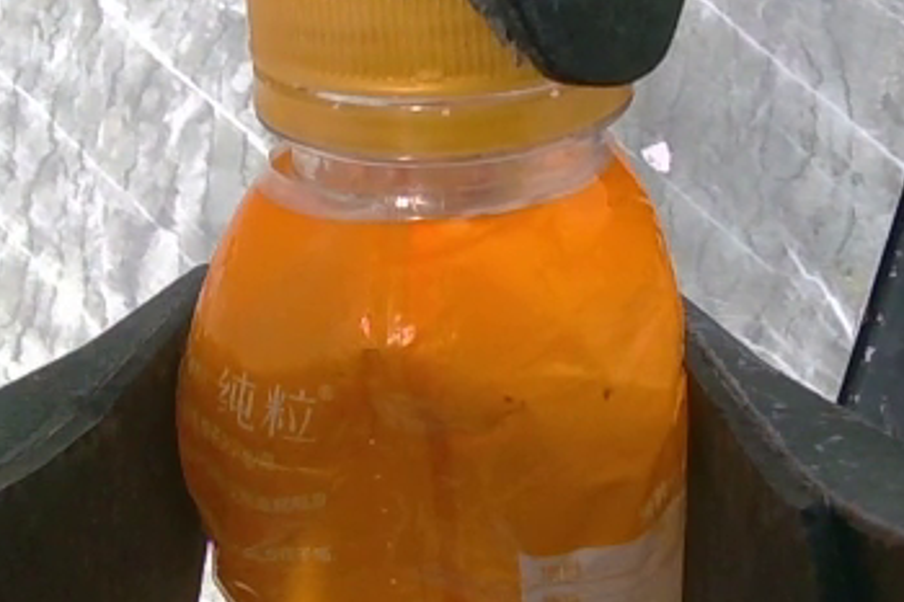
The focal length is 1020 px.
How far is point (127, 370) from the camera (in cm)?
9.9
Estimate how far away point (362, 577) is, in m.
0.103
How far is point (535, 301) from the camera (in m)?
0.098
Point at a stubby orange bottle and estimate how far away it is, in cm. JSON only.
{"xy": [427, 409], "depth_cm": 9.6}
